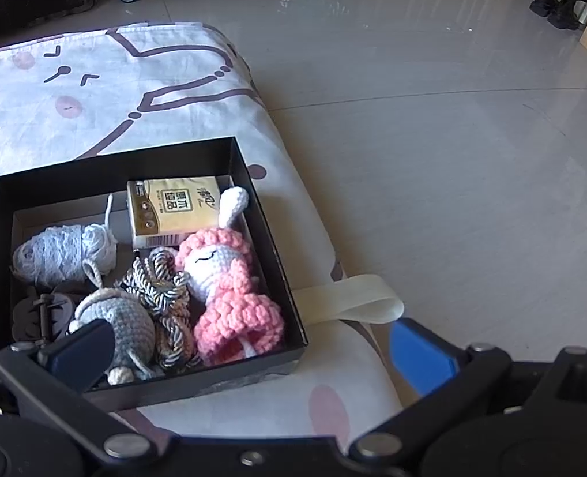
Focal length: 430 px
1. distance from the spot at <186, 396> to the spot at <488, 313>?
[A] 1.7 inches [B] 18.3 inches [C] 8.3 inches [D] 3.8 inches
[B] 18.3 inches
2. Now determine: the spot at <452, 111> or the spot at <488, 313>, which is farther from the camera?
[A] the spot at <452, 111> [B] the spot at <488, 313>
[A] the spot at <452, 111>
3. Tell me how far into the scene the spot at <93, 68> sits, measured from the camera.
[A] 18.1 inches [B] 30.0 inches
[A] 18.1 inches
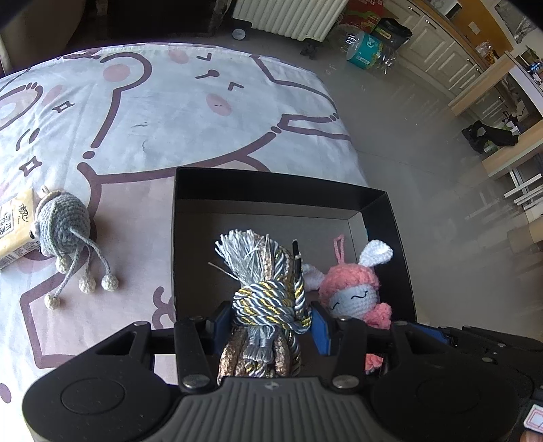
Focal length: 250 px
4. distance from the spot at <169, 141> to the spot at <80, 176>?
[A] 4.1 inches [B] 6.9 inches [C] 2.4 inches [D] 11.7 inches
[A] 4.1 inches
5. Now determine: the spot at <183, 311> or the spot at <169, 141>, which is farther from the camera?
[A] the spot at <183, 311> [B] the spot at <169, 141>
[B] the spot at <169, 141>
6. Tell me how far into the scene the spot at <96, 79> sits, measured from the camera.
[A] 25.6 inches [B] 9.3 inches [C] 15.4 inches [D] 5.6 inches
[B] 9.3 inches
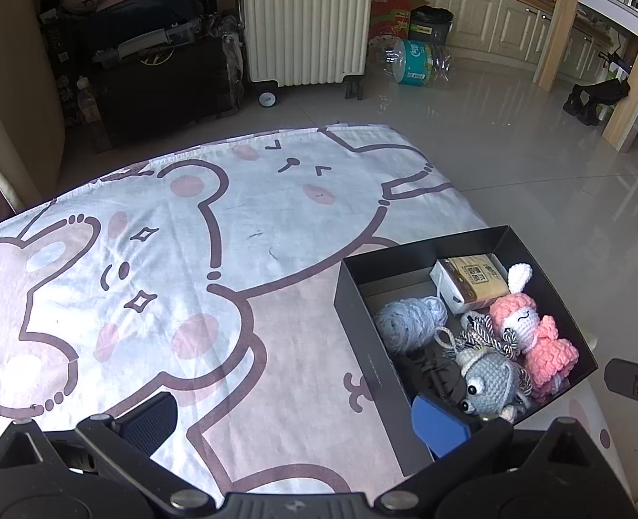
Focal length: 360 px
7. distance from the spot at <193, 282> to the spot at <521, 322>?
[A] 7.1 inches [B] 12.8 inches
[B] 12.8 inches
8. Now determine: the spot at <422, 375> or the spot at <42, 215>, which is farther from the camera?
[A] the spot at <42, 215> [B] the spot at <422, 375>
[A] the spot at <42, 215>
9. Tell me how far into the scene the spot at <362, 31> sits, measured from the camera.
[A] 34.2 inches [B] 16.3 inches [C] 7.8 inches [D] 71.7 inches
[A] 34.2 inches
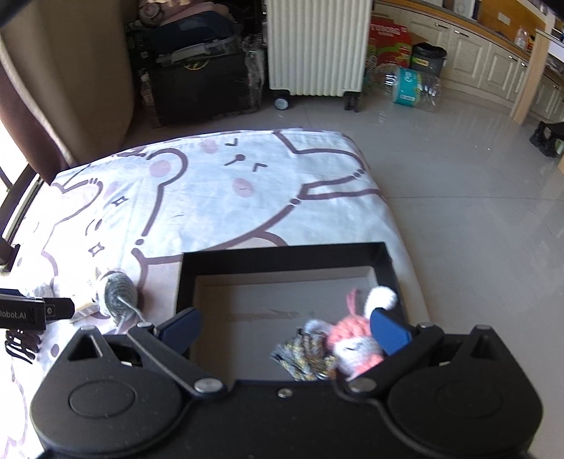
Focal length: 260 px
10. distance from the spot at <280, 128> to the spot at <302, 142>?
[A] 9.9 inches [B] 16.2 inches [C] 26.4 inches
[B] 16.2 inches
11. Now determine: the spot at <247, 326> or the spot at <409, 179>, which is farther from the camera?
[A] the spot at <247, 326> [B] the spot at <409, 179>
[B] the spot at <409, 179>
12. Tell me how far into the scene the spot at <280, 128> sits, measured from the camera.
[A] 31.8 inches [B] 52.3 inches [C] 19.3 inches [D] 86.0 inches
[A] 31.8 inches
